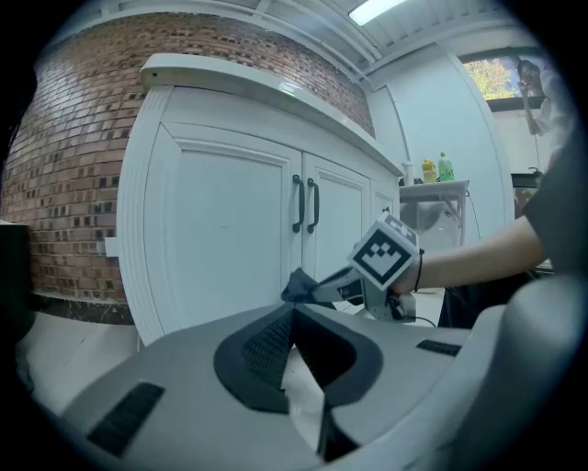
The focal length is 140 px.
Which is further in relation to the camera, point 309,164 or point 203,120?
point 309,164

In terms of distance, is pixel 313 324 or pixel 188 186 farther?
pixel 188 186

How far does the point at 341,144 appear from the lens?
14.42 inches

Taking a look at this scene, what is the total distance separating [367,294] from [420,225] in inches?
61.27

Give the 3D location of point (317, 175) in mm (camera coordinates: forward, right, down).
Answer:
(323, 59, -141)

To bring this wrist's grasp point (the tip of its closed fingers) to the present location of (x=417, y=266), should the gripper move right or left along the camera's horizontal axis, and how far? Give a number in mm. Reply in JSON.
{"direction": "right", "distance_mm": 153}

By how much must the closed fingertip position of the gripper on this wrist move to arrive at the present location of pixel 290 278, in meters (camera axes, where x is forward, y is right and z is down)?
(0.150, -0.013, 0.035)

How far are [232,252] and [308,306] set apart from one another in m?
0.181

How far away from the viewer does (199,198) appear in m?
0.198

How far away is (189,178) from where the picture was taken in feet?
0.609

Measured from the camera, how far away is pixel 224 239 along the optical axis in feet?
0.736

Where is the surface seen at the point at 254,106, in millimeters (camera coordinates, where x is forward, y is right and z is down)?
(225, -83, -266)

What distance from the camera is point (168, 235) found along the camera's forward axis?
0.565 feet

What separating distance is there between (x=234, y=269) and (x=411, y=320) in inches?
11.54

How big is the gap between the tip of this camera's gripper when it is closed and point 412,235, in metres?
0.162

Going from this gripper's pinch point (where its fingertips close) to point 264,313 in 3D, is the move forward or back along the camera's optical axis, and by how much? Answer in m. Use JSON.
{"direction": "back", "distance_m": 0.024}

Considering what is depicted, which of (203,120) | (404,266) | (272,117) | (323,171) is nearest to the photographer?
(404,266)

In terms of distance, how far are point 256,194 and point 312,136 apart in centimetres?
21.7

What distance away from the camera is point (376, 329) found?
0.060 metres

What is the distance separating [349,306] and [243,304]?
13.85 inches

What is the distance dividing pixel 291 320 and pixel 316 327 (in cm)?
2.5

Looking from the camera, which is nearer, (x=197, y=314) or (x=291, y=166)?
(x=197, y=314)

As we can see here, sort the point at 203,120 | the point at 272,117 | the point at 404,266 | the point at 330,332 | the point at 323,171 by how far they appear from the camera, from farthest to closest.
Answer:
the point at 323,171, the point at 272,117, the point at 203,120, the point at 404,266, the point at 330,332

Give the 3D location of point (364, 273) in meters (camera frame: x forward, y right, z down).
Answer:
(0.158, 0.088, 0.051)

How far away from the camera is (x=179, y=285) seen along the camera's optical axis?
0.599ft

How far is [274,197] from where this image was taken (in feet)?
0.888

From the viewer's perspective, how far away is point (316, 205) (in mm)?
297
